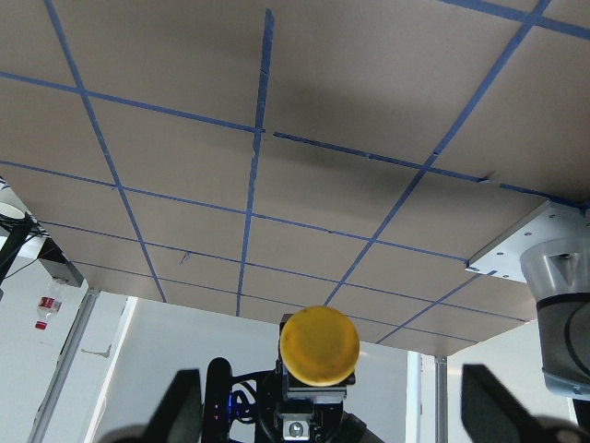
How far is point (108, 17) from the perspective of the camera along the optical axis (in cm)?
46.2

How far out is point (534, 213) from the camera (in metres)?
0.654

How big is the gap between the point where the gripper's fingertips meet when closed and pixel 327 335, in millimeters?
108

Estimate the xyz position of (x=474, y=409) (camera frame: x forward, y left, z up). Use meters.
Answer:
(0.134, -0.055, -0.059)

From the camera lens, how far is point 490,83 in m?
0.464

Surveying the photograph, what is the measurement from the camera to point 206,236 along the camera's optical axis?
916 mm

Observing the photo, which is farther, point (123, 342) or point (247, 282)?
point (123, 342)

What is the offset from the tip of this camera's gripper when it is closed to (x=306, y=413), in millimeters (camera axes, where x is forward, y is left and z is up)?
(179, 4, -95)

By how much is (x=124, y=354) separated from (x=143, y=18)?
2.226 m

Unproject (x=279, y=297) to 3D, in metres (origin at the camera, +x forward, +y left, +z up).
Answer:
(1.191, 0.048, -0.211)

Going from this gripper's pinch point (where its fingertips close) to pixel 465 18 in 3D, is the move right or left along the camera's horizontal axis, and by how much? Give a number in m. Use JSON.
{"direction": "right", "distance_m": 0.147}

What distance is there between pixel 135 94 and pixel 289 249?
46.0cm

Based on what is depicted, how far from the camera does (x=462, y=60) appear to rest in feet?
1.457

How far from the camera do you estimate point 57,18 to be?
0.472 meters

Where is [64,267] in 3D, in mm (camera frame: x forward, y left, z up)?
(1275, 691, -136)

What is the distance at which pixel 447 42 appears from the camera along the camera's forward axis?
429mm

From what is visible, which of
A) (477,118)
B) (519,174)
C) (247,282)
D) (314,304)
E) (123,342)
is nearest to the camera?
(477,118)

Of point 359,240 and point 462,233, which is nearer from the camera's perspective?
point 462,233

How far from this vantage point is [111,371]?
2.311 meters

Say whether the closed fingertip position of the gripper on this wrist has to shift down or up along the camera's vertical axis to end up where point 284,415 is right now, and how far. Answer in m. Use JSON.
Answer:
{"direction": "down", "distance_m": 0.096}

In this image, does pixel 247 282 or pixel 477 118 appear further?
pixel 247 282

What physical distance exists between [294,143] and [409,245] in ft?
1.123

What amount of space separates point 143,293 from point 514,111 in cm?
117.9

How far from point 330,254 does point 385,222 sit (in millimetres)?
179

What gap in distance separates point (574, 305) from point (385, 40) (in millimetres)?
492

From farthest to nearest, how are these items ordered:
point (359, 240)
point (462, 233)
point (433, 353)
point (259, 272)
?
1. point (433, 353)
2. point (259, 272)
3. point (359, 240)
4. point (462, 233)

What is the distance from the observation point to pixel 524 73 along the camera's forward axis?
1.464ft
